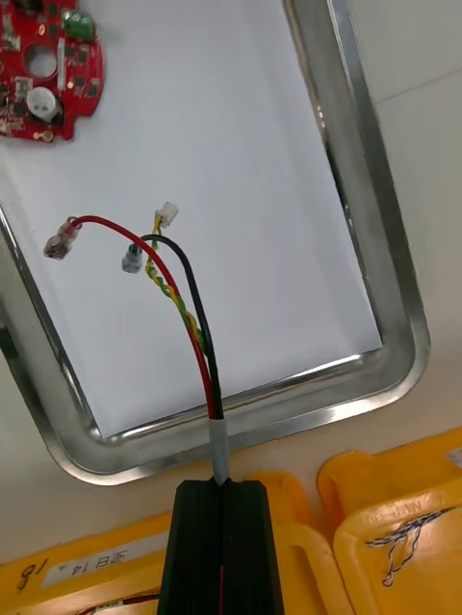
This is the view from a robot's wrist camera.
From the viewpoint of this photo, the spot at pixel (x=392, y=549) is 29.9cm away.
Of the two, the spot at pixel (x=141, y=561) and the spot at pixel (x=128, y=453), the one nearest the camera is the spot at pixel (x=141, y=561).
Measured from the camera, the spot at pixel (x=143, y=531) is 27.5cm away.
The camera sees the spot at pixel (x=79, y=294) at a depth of 25.9cm.
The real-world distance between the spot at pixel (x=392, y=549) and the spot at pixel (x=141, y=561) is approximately 19.9cm.
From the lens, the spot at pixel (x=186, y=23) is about 22.7cm away.
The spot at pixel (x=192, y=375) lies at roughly 27.0cm from the camera.
